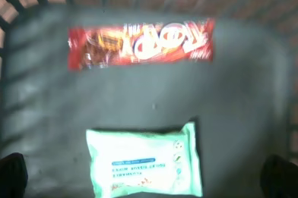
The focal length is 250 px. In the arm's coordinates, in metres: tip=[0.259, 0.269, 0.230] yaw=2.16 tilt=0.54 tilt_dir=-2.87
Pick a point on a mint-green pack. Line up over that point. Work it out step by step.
Mint-green pack: pixel (144, 164)
Going straight down, the gripper lands at: (109, 116)
Gap right in the image ~ 0.038 m
Gap up in the image ~ -0.052 m
Image right, in the arm's axes = (cos(yaw), sin(yaw)) = (cos(2.16), sin(2.16)) = (-0.556, 0.831)
Image up, in the arm's axes = (-sin(yaw), cos(yaw)) = (-0.831, -0.556)
Move = gap right * image right + gap up * image up = 0.038 * (-0.556, 0.831) + (-0.052) * (-0.831, -0.556) = (0.022, 0.060) m
Target = tip + move = (0.259, 0.269) + (0.022, 0.060) = (0.281, 0.329) m
Distance to move = sqrt(0.022**2 + 0.060**2) = 0.064 m
Lined up before moving (within 0.02 m)? 0.064 >= 0.02, so no
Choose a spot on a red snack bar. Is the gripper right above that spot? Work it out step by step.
Red snack bar: pixel (140, 46)
Going straight down, the gripper lands at: (109, 116)
Gap right in the image ~ 0.034 m
Gap up in the image ~ 0.084 m
Image right, in the arm's axes = (cos(yaw), sin(yaw)) = (cos(2.16), sin(2.16)) = (-0.556, 0.831)
Image up, in the arm's axes = (-sin(yaw), cos(yaw)) = (-0.831, -0.556)
Move = gap right * image right + gap up * image up = 0.034 * (-0.556, 0.831) + 0.084 * (-0.831, -0.556) = (-0.089, -0.018) m
Target = tip + move = (0.259, 0.269) + (-0.089, -0.018) = (0.170, 0.251) m
Distance to move = sqrt((-0.089)**2 + (-0.018)**2) = 0.091 m
Lined up (within 0.02 m)? 0.091 >= 0.02, so no
